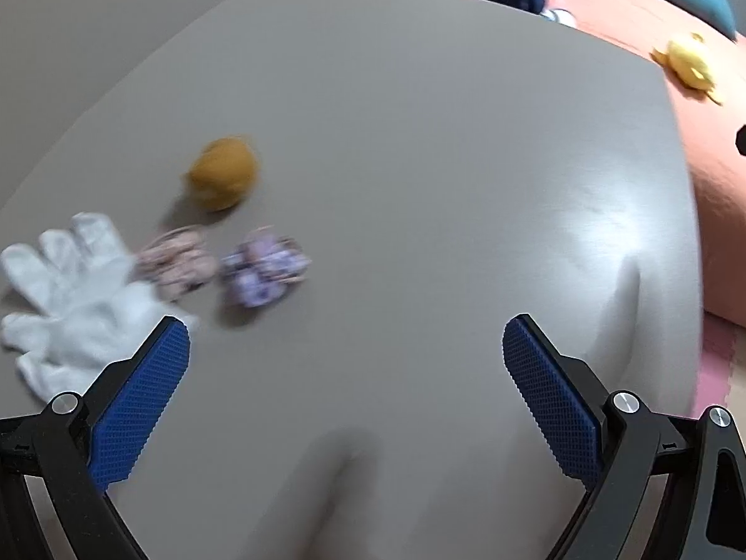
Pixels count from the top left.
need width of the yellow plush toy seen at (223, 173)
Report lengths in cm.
4.1 cm
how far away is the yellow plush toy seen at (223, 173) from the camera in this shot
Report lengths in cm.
19.4 cm
